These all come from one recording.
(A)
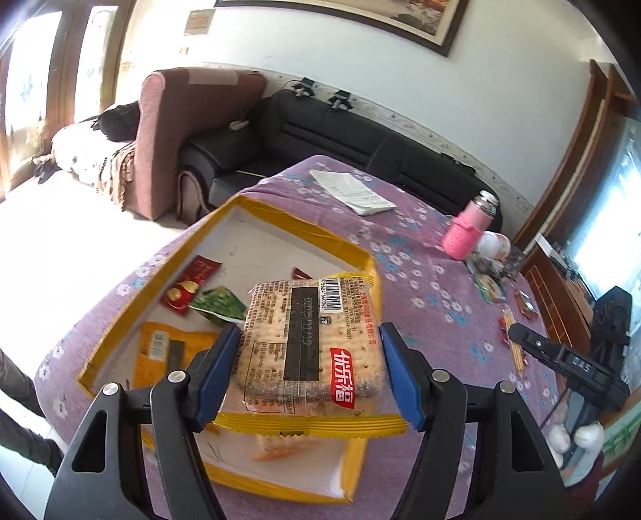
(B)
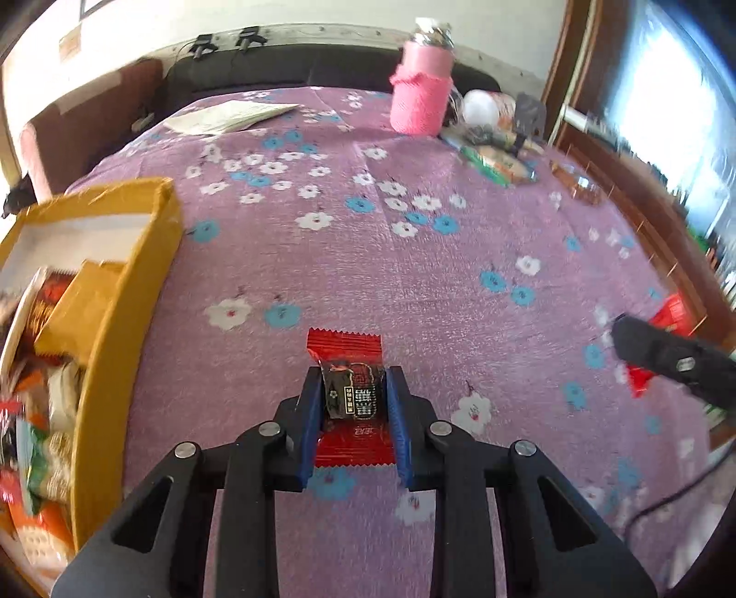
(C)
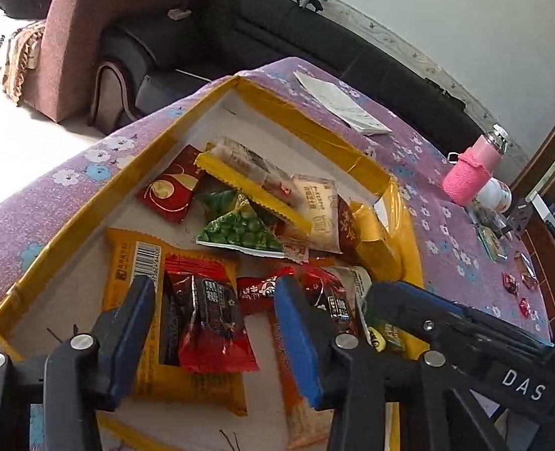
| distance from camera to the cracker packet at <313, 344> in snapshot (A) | 10.1 cm. |
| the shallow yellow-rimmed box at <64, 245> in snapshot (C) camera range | 11.3 cm. |
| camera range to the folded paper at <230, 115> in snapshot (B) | 36.6 cm. |
